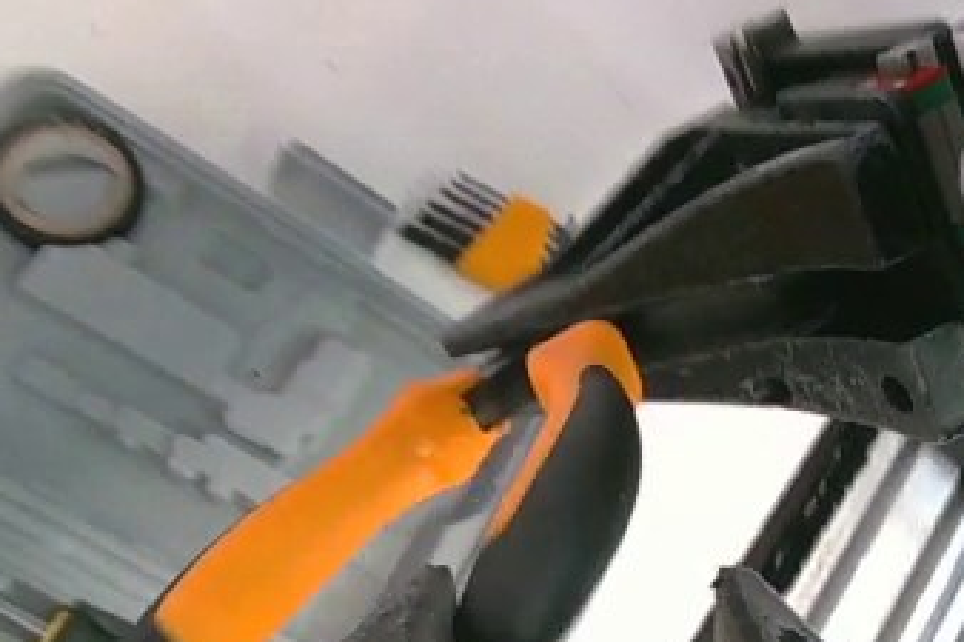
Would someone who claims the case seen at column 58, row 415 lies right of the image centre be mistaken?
yes
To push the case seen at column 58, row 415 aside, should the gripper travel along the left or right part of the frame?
left
